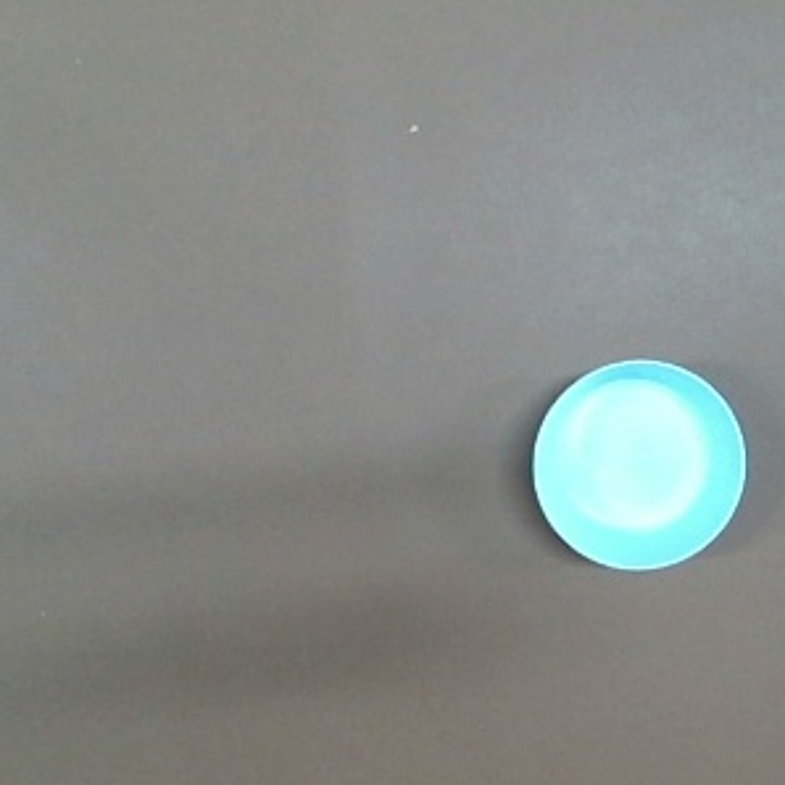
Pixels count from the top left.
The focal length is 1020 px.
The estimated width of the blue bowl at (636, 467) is 12.4 centimetres.
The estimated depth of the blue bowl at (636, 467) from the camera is 60.7 centimetres.
